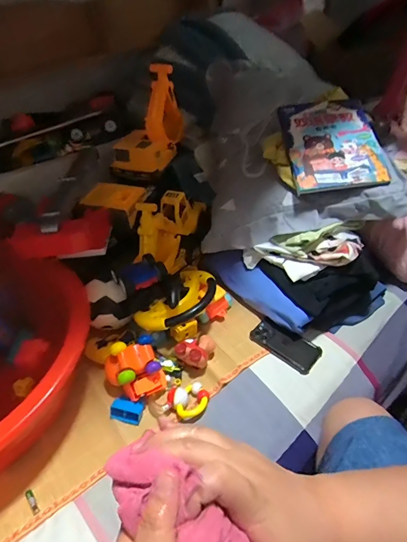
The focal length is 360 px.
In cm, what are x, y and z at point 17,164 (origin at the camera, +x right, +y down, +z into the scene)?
(-62.8, -36.1, 122.4)

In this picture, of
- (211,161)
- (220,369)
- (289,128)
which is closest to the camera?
(220,369)

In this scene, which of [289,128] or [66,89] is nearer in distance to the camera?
[289,128]

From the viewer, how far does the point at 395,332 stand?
822mm

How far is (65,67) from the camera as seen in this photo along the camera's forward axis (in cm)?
133.1

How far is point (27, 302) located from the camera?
79.1 centimetres

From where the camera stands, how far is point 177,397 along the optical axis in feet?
2.30

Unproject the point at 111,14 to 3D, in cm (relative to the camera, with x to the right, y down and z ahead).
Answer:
(-32.3, -89.7, 127.0)

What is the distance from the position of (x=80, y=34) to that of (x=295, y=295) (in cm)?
121.3

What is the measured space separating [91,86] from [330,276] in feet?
3.80

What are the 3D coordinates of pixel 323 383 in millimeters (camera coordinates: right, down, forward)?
(244, 228, 735)

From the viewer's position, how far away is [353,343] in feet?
2.64

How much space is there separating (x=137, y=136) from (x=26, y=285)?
24.58 inches

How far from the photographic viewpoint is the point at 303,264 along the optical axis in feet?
2.58

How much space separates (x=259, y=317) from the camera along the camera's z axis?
0.84m

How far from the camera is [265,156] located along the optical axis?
0.85 m

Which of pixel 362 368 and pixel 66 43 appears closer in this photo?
pixel 362 368

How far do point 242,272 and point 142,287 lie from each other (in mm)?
259

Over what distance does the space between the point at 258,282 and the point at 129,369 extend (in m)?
0.35

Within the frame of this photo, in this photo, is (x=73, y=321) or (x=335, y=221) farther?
(x=335, y=221)

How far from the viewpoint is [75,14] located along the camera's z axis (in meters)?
1.27

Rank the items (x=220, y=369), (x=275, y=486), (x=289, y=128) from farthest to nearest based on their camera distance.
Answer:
1. (x=289, y=128)
2. (x=220, y=369)
3. (x=275, y=486)

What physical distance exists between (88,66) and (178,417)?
128.2 centimetres
